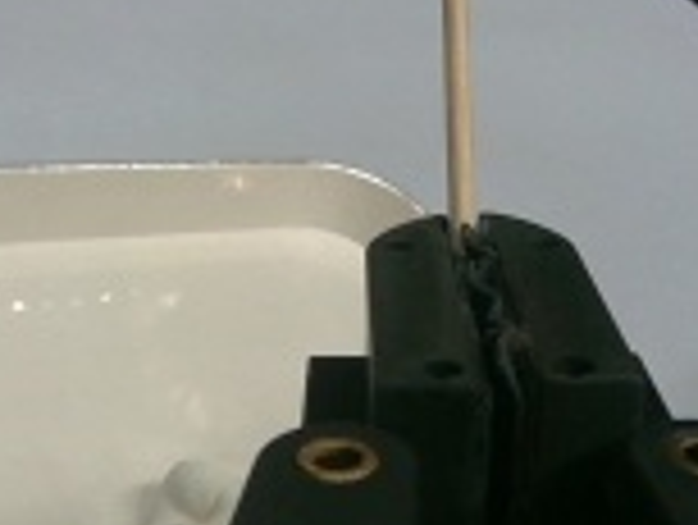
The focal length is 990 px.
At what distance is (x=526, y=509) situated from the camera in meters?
0.080

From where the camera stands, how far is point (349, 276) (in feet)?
0.869

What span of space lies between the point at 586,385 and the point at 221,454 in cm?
14.3

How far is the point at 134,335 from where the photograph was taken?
0.740 ft

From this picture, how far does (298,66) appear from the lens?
339 mm

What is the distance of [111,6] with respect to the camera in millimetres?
327

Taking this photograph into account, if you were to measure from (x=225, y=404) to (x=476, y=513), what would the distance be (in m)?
0.145

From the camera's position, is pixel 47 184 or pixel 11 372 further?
pixel 47 184

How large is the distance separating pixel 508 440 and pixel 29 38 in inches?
10.05

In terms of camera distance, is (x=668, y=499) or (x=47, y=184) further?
(x=47, y=184)

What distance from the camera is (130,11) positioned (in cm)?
32.8

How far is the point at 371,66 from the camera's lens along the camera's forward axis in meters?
0.356

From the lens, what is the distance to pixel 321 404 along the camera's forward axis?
0.089m

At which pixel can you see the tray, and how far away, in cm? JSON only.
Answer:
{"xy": [66, 308], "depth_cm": 22.5}

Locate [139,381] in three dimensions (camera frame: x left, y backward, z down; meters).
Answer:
(0.045, -0.217, 0.026)

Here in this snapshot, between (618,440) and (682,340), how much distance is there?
0.776 feet

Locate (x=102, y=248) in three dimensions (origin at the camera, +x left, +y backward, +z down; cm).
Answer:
(6.0, -24.2, -0.3)
